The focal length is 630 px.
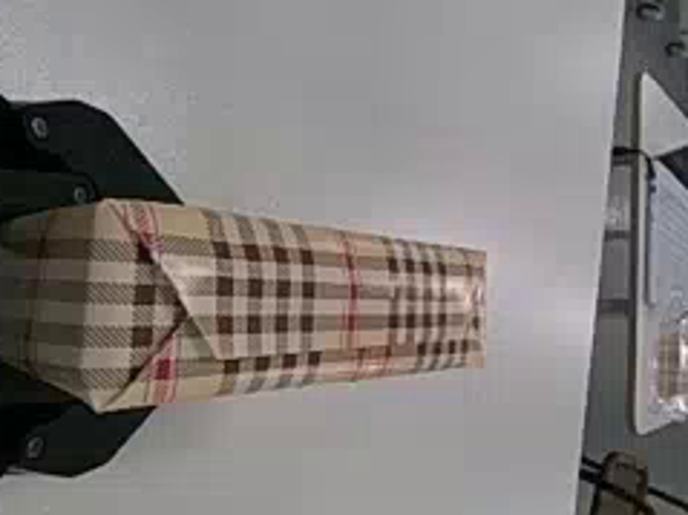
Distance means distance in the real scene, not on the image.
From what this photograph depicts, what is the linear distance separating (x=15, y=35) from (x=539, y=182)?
1.097ft

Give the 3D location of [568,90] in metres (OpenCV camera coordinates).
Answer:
(0.175, -0.130, 0.471)

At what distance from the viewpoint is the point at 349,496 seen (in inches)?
11.16

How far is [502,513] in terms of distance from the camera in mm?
385

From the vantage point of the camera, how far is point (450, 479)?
1.127ft

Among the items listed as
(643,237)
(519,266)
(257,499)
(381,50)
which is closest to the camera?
(257,499)

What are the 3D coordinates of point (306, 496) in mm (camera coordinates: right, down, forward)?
(-15, 101, 265)

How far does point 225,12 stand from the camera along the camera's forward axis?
0.238 meters

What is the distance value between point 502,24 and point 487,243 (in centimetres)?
14.3

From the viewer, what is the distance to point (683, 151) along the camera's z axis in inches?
38.10

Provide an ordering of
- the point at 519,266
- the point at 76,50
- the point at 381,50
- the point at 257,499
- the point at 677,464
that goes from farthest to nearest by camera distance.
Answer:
the point at 677,464 → the point at 519,266 → the point at 381,50 → the point at 257,499 → the point at 76,50

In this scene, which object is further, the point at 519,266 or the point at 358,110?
the point at 519,266

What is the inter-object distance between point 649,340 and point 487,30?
0.761 m

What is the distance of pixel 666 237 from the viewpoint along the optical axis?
101.1 centimetres

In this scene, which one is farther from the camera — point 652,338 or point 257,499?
point 652,338

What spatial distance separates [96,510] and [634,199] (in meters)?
0.950

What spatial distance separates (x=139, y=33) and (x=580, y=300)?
38.3 centimetres

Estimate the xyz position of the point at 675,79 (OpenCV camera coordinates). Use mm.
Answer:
(2008, -1093, 3578)

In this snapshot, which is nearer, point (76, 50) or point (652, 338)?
point (76, 50)

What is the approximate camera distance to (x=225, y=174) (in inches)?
9.32

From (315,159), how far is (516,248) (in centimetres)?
18.8

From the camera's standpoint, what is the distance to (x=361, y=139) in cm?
29.2

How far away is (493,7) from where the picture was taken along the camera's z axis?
15.33 inches
